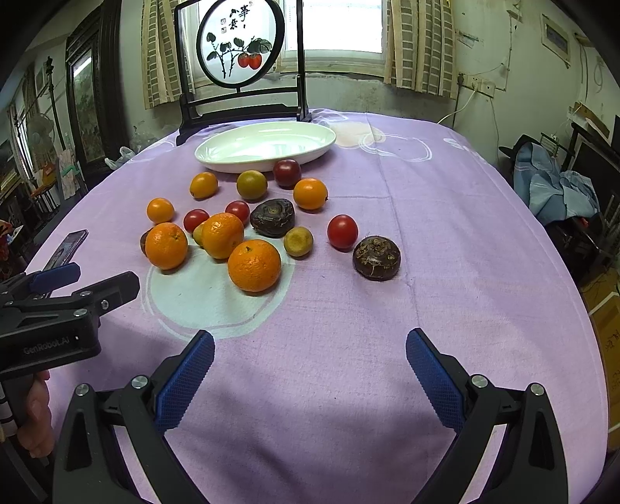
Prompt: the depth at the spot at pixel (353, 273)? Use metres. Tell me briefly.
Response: Estimated at 0.205 metres.

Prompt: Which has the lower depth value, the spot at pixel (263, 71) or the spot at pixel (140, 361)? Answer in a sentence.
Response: The spot at pixel (140, 361) is the nearer one.

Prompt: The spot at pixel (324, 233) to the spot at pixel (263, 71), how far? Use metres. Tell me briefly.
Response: Close to 0.469 metres.

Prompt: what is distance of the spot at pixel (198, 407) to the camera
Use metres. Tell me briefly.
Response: Close to 0.124 metres.

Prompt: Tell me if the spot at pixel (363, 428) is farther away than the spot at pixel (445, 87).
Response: no

